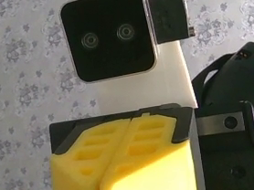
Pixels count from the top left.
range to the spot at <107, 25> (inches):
7
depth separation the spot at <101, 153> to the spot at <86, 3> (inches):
2
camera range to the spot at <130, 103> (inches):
8
